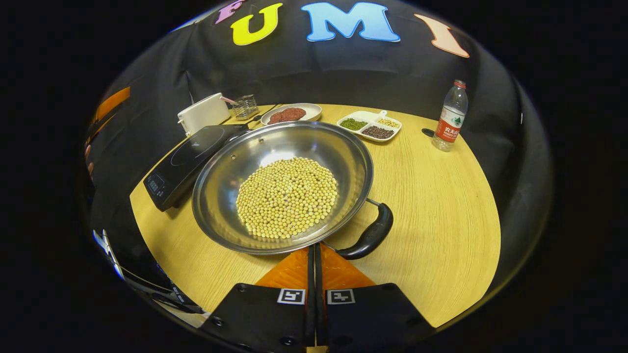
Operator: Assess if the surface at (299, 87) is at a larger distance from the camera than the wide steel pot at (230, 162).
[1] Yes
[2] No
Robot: 1
